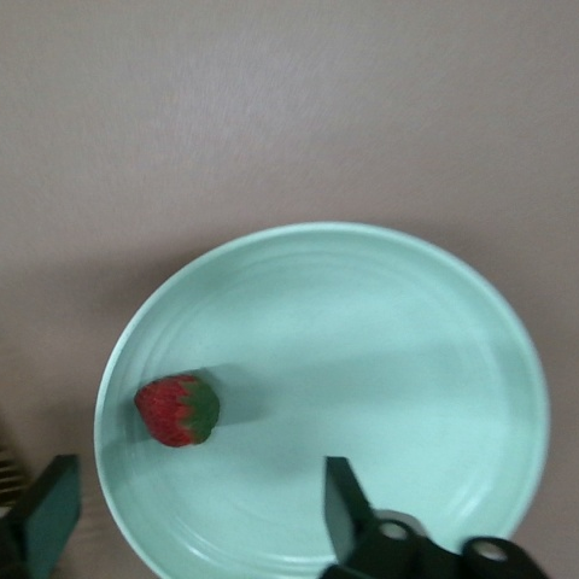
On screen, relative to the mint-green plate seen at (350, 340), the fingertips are lower.
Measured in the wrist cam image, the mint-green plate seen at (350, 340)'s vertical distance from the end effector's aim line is 4 centimeters up.
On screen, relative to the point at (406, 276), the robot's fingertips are lower.
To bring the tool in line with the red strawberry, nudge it left.
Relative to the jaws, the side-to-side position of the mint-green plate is 7 centimeters to the right.
